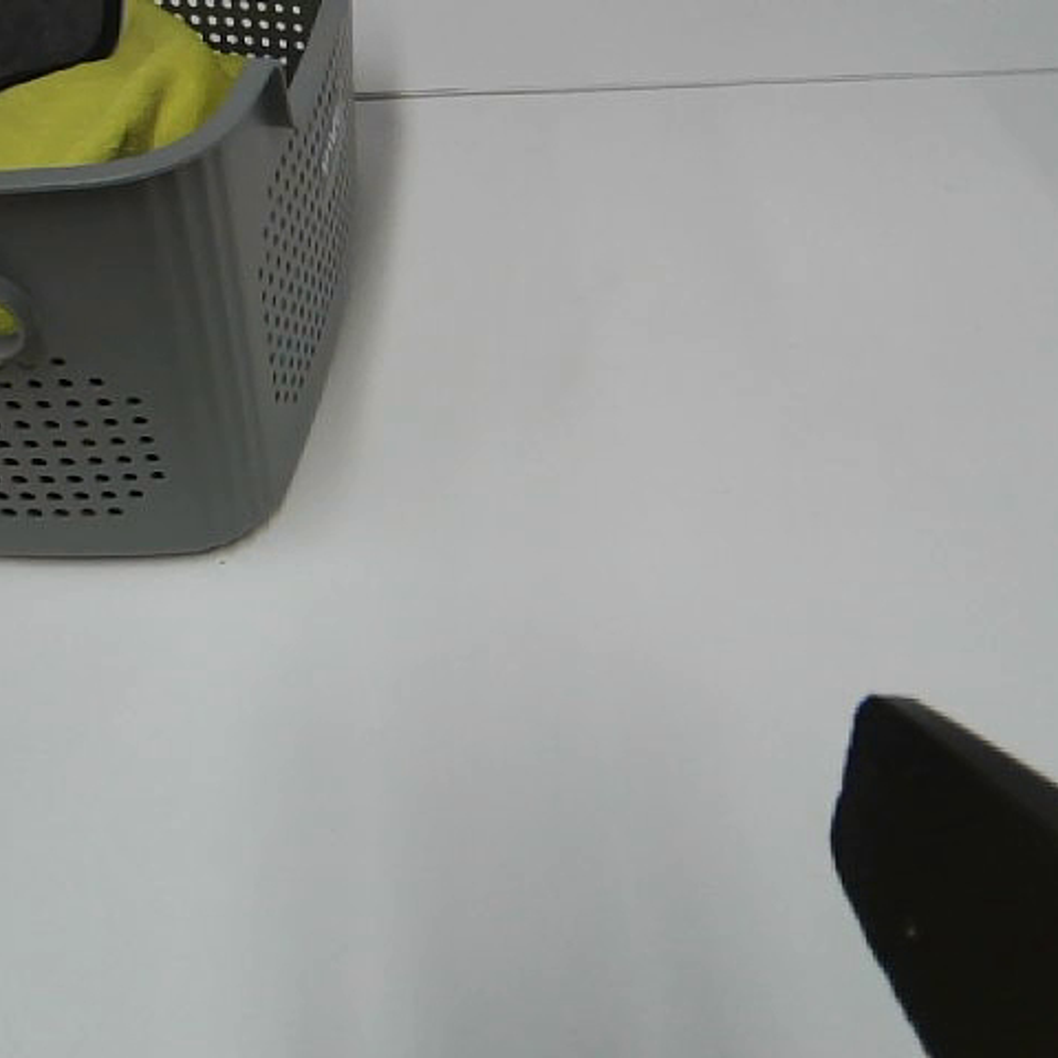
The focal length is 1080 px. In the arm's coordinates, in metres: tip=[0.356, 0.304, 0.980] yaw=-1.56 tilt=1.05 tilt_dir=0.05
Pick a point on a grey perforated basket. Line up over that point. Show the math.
Grey perforated basket: at (89, 419)
Where the gripper would land: below the picture
Offset right in the picture ≈ -0.118 m
Offset up in the picture ≈ 0.202 m
Picture right, in the arm's axes = (cos(yaw), sin(yaw)) = (cos(-1.56), sin(-1.56)) = (0.011, -1.000)
Picture up, in the arm's axes = (-sin(yaw), cos(yaw)) = (1.000, 0.011)
Move = offset right · picture right + offset up · picture up = -0.118 · (0.011, -1.000) + 0.202 · (1.000, 0.011) = (0.201, 0.120) m
Goal = tip + move = (0.356, 0.304) + (0.201, 0.120) = (0.557, 0.424) m
Length of the move = √(0.201² + 0.120²) = 0.234 m
Already lined up (within 0.02 m)? 0.234 ≥ 0.02, so no
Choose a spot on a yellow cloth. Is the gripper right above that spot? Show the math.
Yellow cloth: at (78, 111)
Where the gripper would land: below the picture
Offset right in the picture ≈ -0.142 m
Offset up in the picture ≈ 0.348 m
Picture right, in the arm's axes = (cos(yaw), sin(yaw)) = (cos(-1.56), sin(-1.56)) = (0.011, -1.000)
Picture up, in the arm's axes = (-sin(yaw), cos(yaw)) = (1.000, 0.011)
Move = offset right · picture right + offset up · picture up = -0.142 · (0.011, -1.000) + 0.348 · (1.000, 0.011) = (0.346, 0.146) m
Goal = tip + move = (0.356, 0.304) + (0.346, 0.146) = (0.702, 0.450) m
Length of the move = √(0.346² + 0.146²) = 0.376 m
Lined up (within 0.02 m)? 0.376 ≥ 0.02, so no
